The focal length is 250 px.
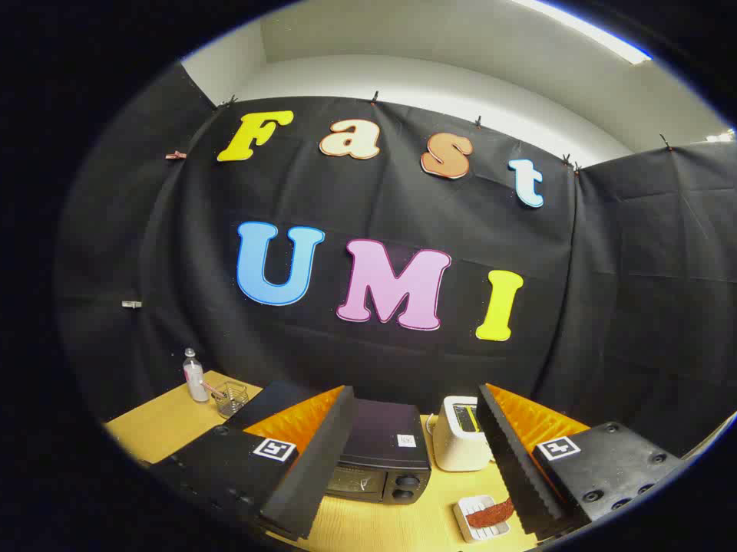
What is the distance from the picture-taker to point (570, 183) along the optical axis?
93.4cm

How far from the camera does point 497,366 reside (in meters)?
0.856

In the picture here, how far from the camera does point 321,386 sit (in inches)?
32.31

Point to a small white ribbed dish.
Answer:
[465,509]

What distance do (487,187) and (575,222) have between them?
543mm

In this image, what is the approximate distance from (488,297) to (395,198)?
553mm

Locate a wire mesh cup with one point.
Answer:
[231, 398]

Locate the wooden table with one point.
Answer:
(163, 429)

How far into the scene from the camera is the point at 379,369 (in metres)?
0.835

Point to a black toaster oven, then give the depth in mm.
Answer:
[382, 457], 278 mm

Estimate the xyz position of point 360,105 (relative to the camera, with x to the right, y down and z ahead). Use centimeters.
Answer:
(-9.0, -91.6, 91.8)

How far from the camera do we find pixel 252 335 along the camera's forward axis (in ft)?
2.701

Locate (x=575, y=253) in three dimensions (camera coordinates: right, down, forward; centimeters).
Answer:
(96.1, -14.0, 88.8)

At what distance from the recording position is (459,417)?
1.485 ft

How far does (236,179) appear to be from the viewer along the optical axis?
86.7 cm

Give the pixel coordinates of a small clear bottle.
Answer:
[195,375]

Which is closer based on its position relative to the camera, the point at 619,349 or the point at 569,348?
the point at 619,349

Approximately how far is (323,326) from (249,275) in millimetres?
343

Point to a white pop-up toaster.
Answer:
(460, 434)

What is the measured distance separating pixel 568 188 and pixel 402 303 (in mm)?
1119

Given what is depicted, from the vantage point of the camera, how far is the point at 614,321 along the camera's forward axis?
65.5 cm
